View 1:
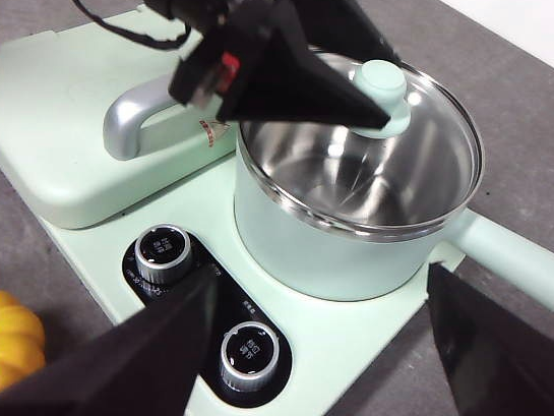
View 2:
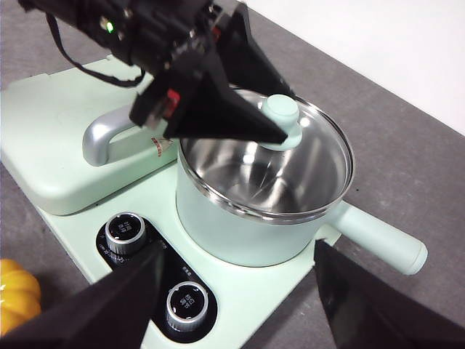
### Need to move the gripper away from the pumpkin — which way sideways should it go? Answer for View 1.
Right

